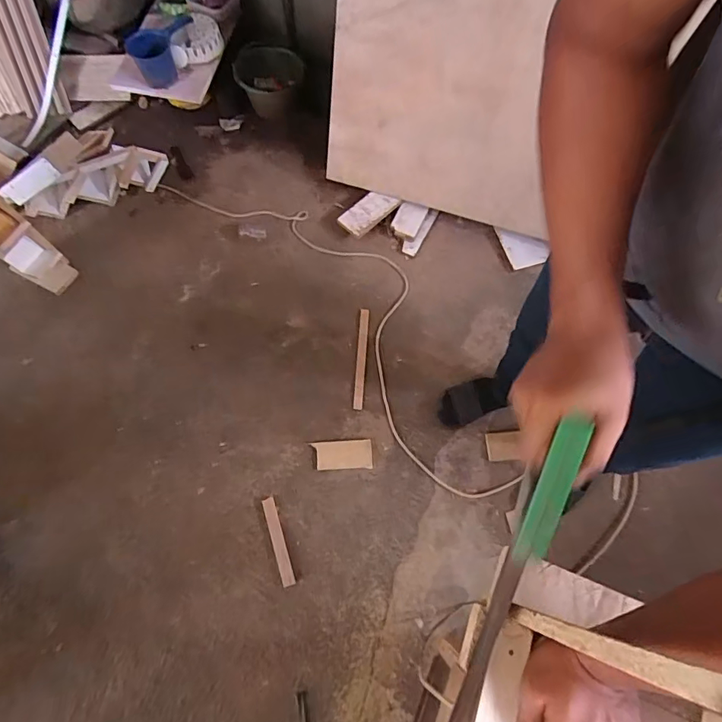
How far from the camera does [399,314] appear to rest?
149.6cm

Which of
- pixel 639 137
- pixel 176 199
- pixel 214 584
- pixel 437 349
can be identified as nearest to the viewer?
pixel 639 137

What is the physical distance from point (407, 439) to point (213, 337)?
2.306 ft

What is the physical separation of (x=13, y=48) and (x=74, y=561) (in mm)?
1716

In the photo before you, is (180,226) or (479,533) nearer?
(479,533)

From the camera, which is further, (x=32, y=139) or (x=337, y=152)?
(x=32, y=139)

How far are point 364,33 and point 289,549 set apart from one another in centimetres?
143.7

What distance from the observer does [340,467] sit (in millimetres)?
1322

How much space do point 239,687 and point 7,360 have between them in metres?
1.177

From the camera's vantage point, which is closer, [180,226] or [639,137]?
[639,137]

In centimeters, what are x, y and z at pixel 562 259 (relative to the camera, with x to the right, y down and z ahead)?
(16.3, -8.2, 36.9)

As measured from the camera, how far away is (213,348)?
57.83 inches

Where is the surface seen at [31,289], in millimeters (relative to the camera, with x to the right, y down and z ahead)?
(-1060, -229, 1473)

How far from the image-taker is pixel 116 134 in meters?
1.645

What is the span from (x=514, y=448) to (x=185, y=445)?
0.980m

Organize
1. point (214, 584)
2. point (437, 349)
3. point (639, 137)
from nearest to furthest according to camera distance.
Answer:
point (639, 137), point (214, 584), point (437, 349)

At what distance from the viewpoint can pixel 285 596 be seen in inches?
48.02

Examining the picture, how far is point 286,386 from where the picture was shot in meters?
1.411

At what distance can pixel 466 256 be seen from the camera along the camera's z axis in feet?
5.151

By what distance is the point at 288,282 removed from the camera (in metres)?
1.519

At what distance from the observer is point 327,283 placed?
1529 millimetres

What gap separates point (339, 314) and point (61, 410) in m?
0.961

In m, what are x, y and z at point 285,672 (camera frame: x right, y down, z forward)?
(-0.193, 0.794, 1.168)
